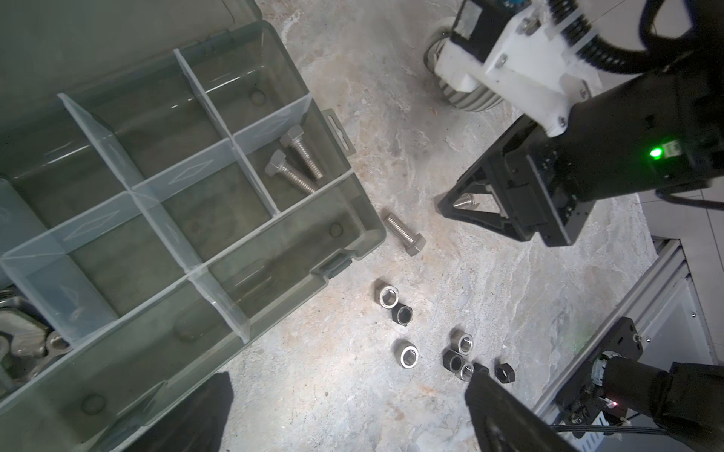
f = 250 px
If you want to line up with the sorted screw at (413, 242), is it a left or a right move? Right.
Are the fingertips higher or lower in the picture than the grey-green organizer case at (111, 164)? Lower.
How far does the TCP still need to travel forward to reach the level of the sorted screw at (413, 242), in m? 0.196 m.
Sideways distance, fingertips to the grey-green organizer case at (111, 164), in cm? Left: 14.6 cm.
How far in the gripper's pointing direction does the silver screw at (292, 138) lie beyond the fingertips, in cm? 18.7 cm.
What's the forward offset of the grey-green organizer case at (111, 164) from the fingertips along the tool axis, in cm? 10.1 cm.
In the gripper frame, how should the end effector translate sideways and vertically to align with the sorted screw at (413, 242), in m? Right: 0.075 m, then down: 0.046 m.
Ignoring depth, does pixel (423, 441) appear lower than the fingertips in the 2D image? Yes.
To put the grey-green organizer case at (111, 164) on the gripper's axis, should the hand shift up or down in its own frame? Up.
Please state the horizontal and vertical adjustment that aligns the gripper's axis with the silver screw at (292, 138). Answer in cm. Left: 5.0 cm, then up: 6.0 cm.
